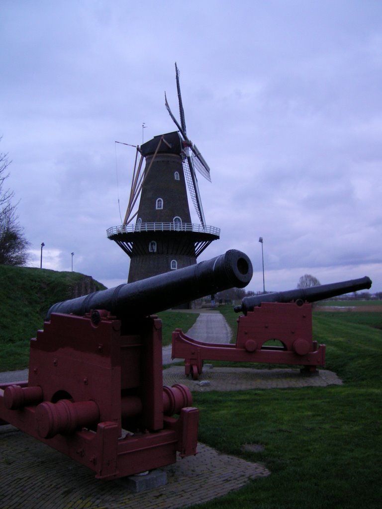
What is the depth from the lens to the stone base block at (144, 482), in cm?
450.8
